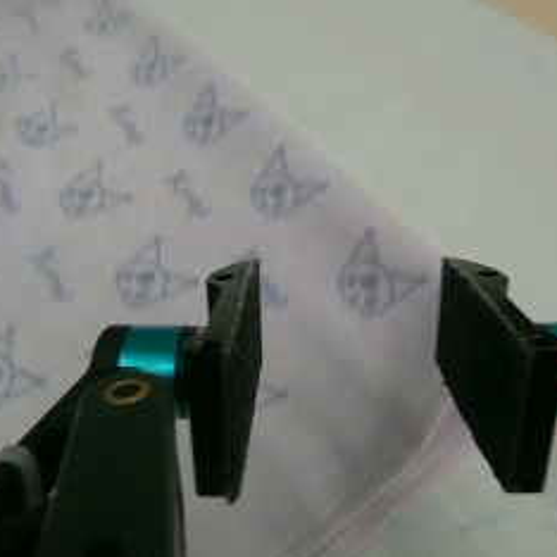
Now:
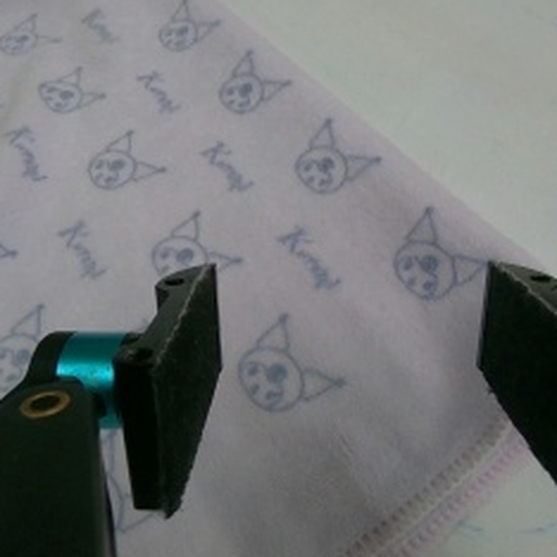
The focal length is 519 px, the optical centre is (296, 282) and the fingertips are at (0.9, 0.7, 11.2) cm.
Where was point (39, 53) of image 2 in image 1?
[18, 89]
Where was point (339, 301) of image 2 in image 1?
[286, 318]
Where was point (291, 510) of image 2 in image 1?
[235, 513]
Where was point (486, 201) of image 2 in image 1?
[425, 221]
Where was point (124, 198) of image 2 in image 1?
[93, 225]
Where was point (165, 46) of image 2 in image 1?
[135, 81]
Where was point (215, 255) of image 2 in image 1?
[174, 278]
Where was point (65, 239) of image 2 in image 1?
[36, 264]
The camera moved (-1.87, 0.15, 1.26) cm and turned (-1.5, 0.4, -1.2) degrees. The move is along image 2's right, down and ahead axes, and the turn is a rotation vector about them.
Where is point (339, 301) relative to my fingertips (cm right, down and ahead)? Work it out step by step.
In image 1: (286, 318)
Lens distortion: small
Without the rotation = (286, 318) rotated by (1.5, -0.4, 1.2) degrees = (282, 304)
Shift in x = 282 − 339 = -57 px
Pixels from centre = 282 − 296 = -14 px
Depth = (focal length × move right − pixels from centre × move ahead) / shift = (519 × (-1.87) − (-14) × 1.26) / (-57) = (-970.53 − (-17.64)) / (-57) = -952.89 / (-57) = 16.7 cm
Right of the camera = (x − centre x) × depth / focal length = (339 − 296) × 16.7 / 519 = 1.4 cm
Down from the camera = (y − centre y) × depth / focal length = (301 − 282) × 16.7 / 519 = 0.6 cm
From the fingertips = (right, down, depth) − fingertips = (1.4, 0.6, 16.7) − (0.9, 0.7, 11.2) = (0.5, -0.1, 5.5) cm
Would the fingertips close on that exact spot? no
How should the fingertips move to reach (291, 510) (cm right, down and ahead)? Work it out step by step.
In image 1: (235, 513)
Lens distortion: small
Without the rotation = (235, 513) rotated by (1.5, -0.4, 1.2) degrees = (227, 496)
Shift in x = 227 − 291 = -64 px
Pixels from centre = 227 − 296 = -69 px
Depth = (focal length × move right − pixels from centre × move ahead) / shift = (519 × (-1.87) − (-69) × 1.26) / (-64) = (-970.53 − (-86.94)) / (-64) = -883.59 / (-64) = 13.8 cm
Right of the camera = (x − centre x) × depth / focal length = (291 − 296) × 13.8 / 519 = -0.1 cm
Down from the camera = (y − centre y) × depth / focal length = (510 − 282) × 13.8 / 519 = 6.1 cm
From the fingertips = (right, down, depth) − fingertips = (-0.1, 6.1, 13.8) − (0.9, 0.7, 11.2) = (-1.0, 5.4, 2.6) cm
Would the fingertips close on that exact spot? no
